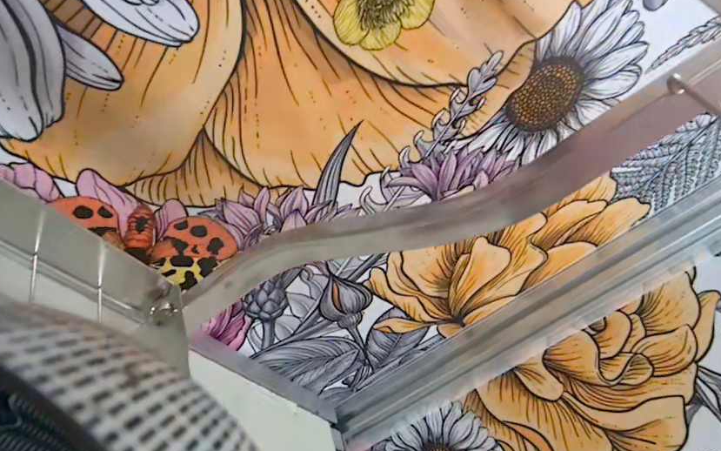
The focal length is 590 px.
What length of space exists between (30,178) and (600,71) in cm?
37.7

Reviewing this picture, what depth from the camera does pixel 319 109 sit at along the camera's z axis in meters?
0.369

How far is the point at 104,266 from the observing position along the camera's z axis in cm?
30.5

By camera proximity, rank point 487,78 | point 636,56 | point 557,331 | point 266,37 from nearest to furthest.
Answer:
point 266,37, point 487,78, point 636,56, point 557,331

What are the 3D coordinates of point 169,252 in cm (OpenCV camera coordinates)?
(-14.0, 2.0, 41.4)

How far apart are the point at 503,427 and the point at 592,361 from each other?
9.9 cm

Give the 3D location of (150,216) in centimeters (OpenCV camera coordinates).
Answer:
(-14.4, -0.4, 38.6)

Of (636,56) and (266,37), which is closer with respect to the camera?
(266,37)

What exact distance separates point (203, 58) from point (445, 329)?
359 millimetres

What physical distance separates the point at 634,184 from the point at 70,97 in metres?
0.434

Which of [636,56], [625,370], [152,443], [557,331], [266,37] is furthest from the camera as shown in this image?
[557,331]

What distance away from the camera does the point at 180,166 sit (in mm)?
366

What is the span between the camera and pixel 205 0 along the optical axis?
0.998ft

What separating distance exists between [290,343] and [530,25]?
31.2cm

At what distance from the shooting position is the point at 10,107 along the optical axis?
310 mm

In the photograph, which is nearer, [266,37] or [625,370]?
[266,37]

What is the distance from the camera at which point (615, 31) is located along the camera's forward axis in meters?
0.400

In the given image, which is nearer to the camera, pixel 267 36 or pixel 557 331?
pixel 267 36

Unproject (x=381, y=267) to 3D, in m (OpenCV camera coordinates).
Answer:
(0.015, 0.036, 0.491)

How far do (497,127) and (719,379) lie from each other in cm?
27.1

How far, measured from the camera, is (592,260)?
1.812 ft

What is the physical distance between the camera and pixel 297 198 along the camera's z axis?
1.356 ft

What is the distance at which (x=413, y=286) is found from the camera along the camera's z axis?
0.520 metres
